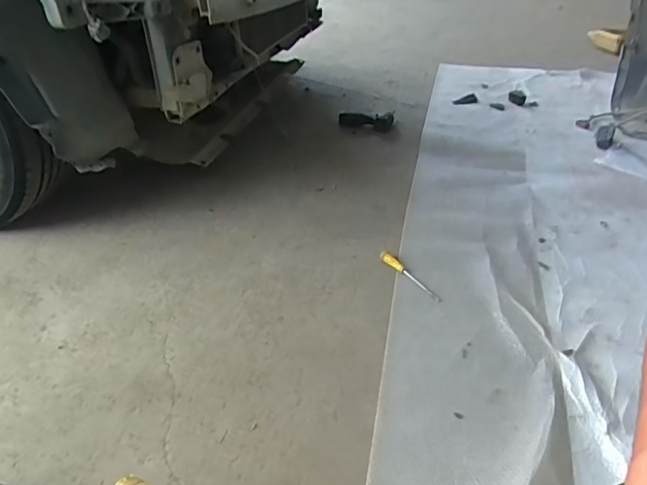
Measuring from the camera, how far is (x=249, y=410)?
841 millimetres

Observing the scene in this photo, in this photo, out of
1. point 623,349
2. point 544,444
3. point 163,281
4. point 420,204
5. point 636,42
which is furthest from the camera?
point 636,42

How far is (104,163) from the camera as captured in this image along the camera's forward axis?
47.77 inches

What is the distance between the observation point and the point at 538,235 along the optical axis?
4.119 ft

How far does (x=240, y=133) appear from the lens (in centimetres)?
157.7

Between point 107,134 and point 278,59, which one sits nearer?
point 107,134

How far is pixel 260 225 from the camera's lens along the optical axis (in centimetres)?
130.6

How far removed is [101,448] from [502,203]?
3.920ft

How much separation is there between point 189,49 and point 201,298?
64.4 centimetres

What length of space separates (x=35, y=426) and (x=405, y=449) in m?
0.647

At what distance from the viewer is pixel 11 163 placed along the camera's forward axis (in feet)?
3.748

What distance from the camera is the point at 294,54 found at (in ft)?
7.334

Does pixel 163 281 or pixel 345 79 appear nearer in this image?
pixel 163 281

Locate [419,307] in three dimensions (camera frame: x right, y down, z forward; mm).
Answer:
(218, 147, 1044)

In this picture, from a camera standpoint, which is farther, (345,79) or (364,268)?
(345,79)

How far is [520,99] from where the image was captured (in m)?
2.138

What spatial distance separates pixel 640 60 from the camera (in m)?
1.948

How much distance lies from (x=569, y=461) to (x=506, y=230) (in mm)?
671

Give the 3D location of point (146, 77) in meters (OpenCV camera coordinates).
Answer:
(-0.451, -0.421, 1.231)

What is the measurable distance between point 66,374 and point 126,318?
16.2cm

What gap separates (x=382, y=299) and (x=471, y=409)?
32.0cm

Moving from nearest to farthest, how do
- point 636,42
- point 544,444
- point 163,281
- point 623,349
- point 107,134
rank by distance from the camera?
point 544,444 → point 623,349 → point 163,281 → point 107,134 → point 636,42

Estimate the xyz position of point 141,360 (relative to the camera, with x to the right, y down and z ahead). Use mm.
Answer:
(-364, 236, 944)
